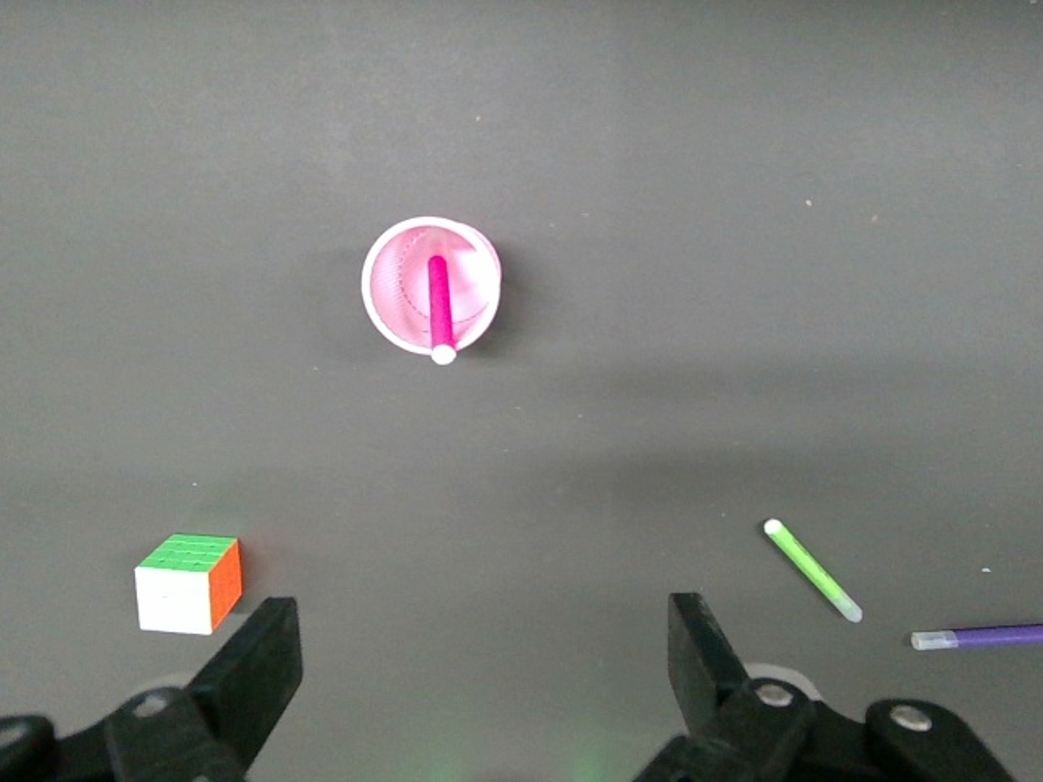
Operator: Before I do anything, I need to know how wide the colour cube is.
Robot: 3 inches
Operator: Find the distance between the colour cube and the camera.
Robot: 20 inches
